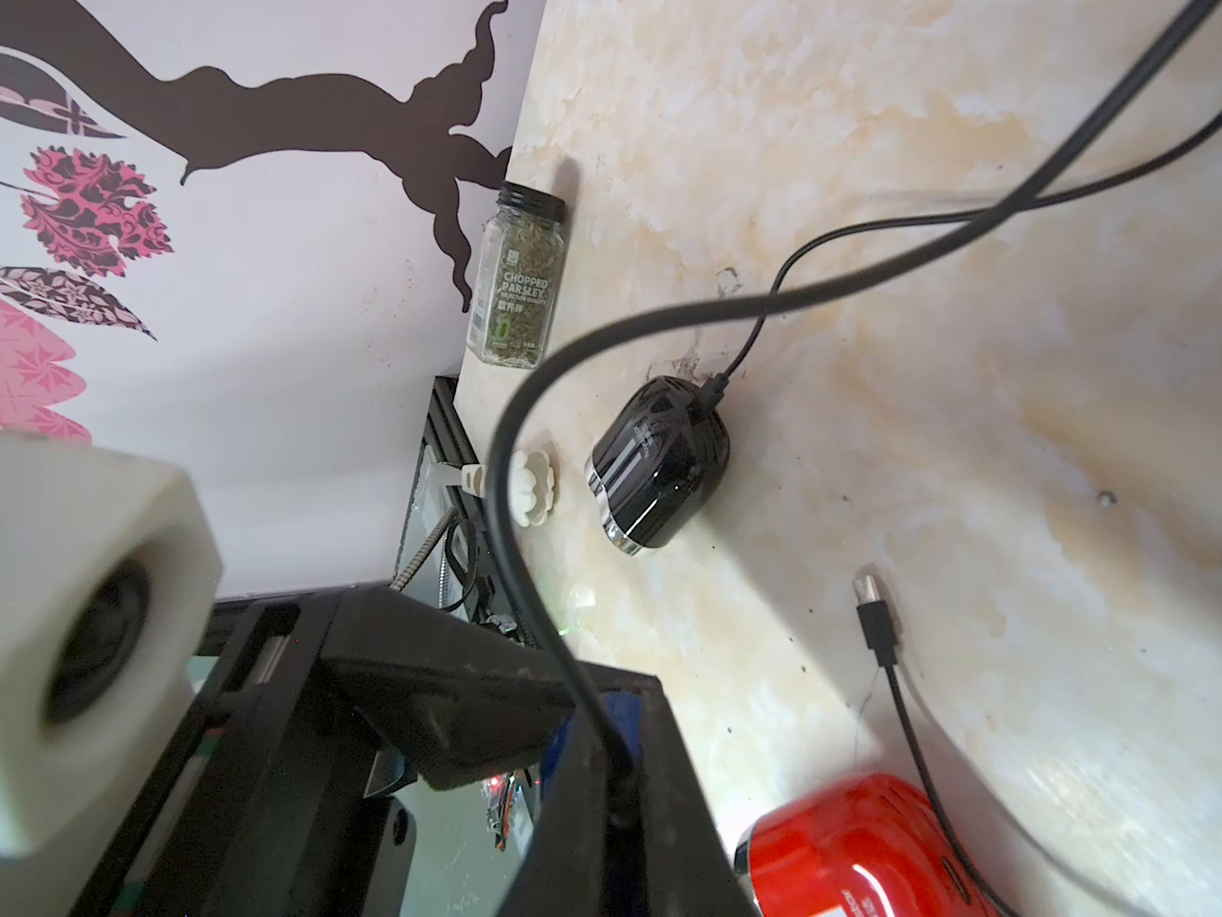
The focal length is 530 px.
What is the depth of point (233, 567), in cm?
57.4
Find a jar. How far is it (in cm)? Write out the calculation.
Pixel: (516, 285)
Edges: (478, 269), (560, 284)
Size in pixels = sqrt((560 - 478)^2 + (284 - 269)^2) = 83 px
True size ≈ 5.3 cm
Distance = focal length * true size / size in pixels = 530 * 5.3 / 83 = 33.8 cm
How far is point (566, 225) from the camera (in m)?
0.35
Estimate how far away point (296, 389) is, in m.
0.51
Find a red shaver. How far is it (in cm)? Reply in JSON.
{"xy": [854, 848], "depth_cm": 14.0}
